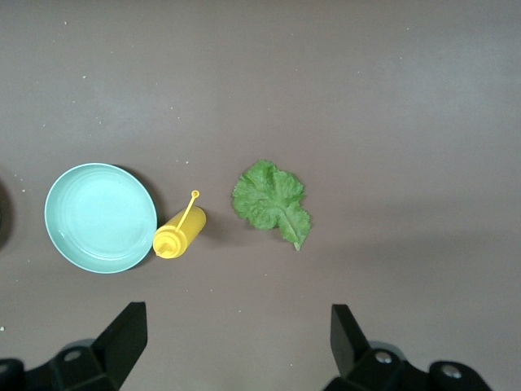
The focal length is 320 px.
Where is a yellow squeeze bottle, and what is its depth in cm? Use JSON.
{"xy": [174, 236], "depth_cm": 41.6}
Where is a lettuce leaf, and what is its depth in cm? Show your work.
Pixel: (269, 193)
Edges: (238, 180), (309, 219)
Span in the image = sqrt((309 - 238)**2 + (219 - 180)**2) = 81 px
Real span ~ 14.3 cm
Depth = focal length * real span / span in the image = 320 * 14.3 / 81 = 56.5 cm
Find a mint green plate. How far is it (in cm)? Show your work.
Pixel: (100, 211)
Edges: (86, 269), (114, 166)
Span in the image = sqrt((114 - 86)**2 + (269 - 166)**2) = 107 px
Real span ~ 19.7 cm
Depth = focal length * real span / span in the image = 320 * 19.7 / 107 = 58.9 cm
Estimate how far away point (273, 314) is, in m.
0.597
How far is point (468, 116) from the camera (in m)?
0.528
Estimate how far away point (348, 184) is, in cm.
55.1
